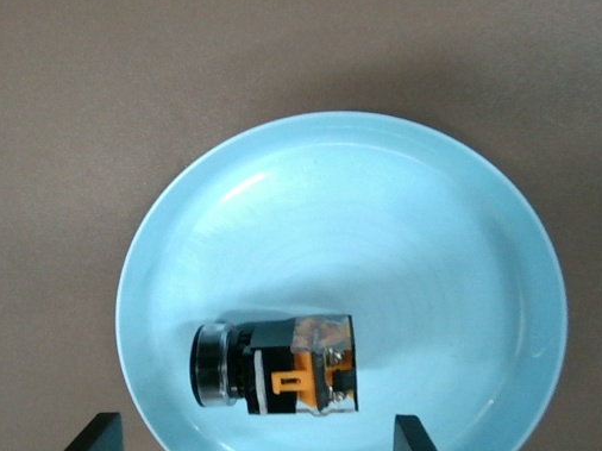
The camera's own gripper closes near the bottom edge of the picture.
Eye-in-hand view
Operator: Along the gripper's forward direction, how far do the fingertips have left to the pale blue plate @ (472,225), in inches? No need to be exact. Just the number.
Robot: 1
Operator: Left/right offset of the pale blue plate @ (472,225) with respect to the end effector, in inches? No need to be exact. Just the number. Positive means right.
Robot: 3
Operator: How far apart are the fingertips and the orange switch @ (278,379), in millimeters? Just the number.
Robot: 24
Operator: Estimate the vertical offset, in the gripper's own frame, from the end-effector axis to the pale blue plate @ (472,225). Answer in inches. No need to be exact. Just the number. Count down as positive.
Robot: -3
